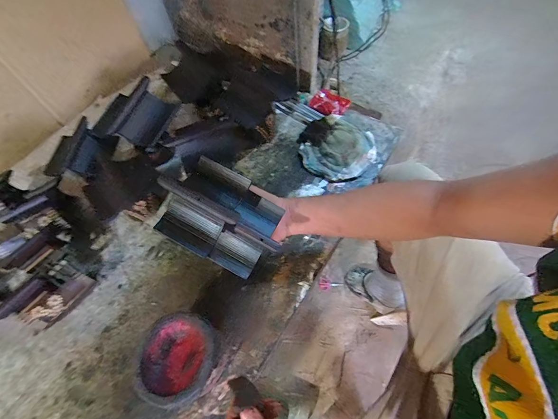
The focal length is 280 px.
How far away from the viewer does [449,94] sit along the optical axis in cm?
112.0

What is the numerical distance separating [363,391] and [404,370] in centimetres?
49.1

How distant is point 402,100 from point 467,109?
299 mm

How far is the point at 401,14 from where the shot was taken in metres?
1.266

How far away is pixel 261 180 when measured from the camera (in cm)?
62.6

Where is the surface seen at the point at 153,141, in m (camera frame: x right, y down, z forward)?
(-0.280, -0.152, 0.634)

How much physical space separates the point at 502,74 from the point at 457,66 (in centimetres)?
22.0

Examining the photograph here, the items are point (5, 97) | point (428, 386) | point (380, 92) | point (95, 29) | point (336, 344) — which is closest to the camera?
point (428, 386)

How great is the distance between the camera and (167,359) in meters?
0.381

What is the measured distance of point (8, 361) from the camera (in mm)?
470

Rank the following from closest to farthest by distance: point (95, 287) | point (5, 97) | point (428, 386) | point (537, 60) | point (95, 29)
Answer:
point (428, 386) < point (95, 287) < point (5, 97) < point (95, 29) < point (537, 60)

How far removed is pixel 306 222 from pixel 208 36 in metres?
0.634

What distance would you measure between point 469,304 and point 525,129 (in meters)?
1.055

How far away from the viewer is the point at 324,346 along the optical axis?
0.939m

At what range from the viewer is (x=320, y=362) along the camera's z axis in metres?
0.917

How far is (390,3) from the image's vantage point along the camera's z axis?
1.249 meters

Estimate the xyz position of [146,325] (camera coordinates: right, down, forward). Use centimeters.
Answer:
(-22.6, 19.8, 48.5)

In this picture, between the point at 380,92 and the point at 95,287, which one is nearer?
the point at 95,287

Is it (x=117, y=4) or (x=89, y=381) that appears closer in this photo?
(x=89, y=381)

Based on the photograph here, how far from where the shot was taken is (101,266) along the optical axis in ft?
1.784

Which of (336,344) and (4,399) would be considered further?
(336,344)

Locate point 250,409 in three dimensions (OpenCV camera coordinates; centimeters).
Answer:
(-3.1, 21.3, 30.2)

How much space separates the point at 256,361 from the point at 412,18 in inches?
60.51
